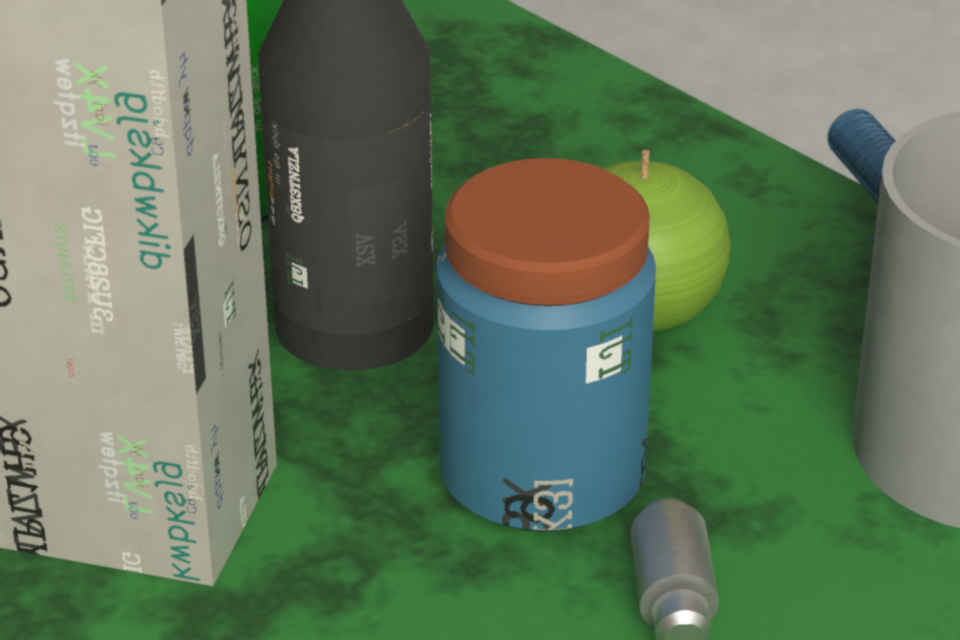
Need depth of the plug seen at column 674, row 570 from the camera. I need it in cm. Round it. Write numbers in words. Sixty-eight centimetres.
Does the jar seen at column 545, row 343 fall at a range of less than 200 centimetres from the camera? Yes.
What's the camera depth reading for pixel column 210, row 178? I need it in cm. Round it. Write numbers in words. Sixty-five centimetres.
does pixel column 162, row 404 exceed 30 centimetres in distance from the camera Yes.
